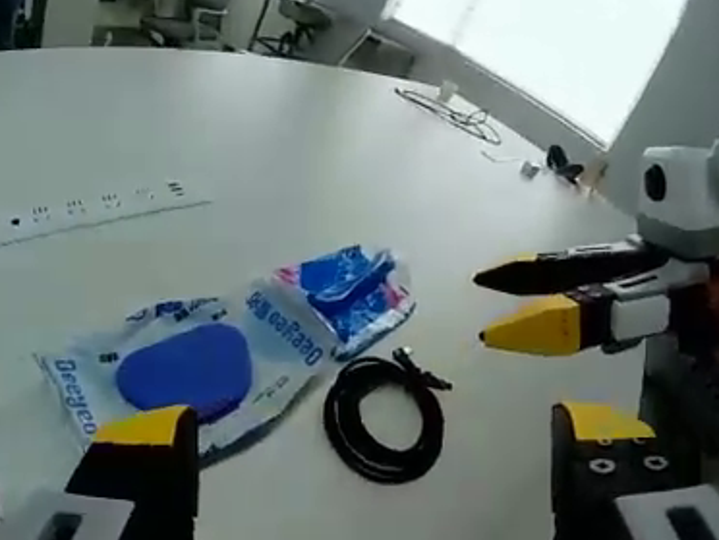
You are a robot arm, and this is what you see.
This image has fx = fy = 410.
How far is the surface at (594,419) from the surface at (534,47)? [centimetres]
~246.1 cm
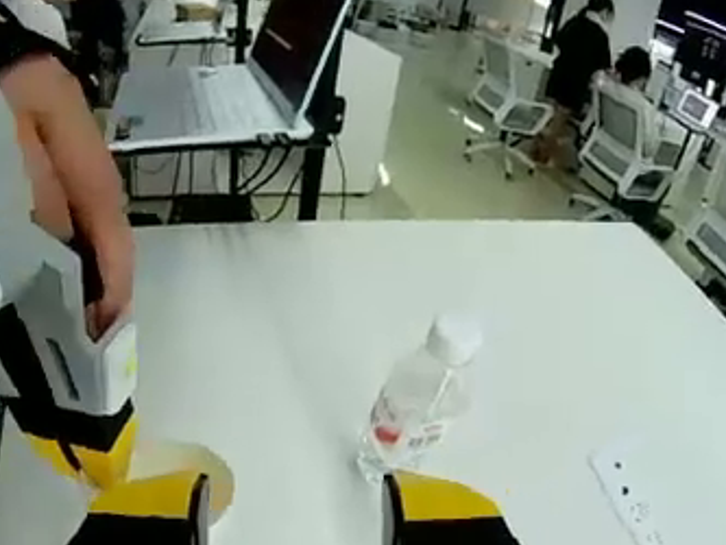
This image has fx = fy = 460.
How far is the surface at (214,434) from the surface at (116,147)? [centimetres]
~34.4 cm
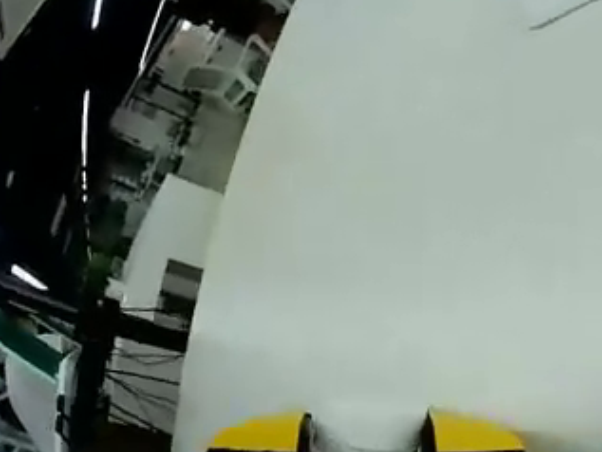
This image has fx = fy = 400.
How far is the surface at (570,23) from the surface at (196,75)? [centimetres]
~306.6 cm
